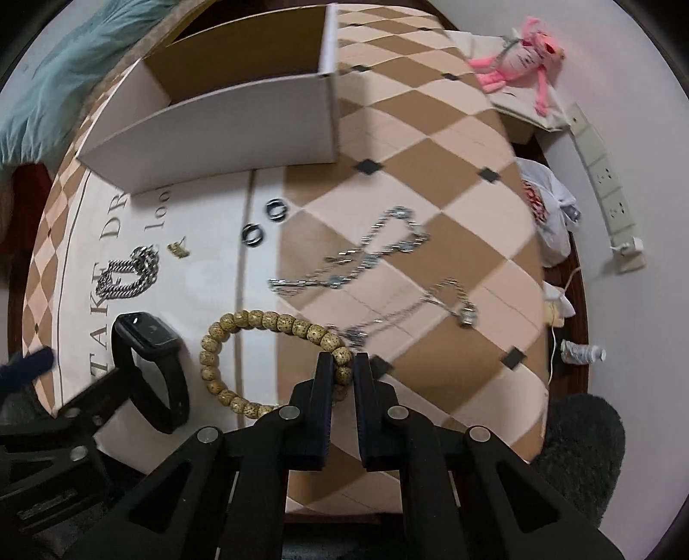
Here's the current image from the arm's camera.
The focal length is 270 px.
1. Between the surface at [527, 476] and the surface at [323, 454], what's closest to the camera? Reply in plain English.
I'd say the surface at [527, 476].
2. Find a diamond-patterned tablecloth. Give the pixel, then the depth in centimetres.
[430, 142], 15.6 centimetres
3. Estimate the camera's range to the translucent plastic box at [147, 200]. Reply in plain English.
I can't answer that: there isn't a translucent plastic box in the photo.
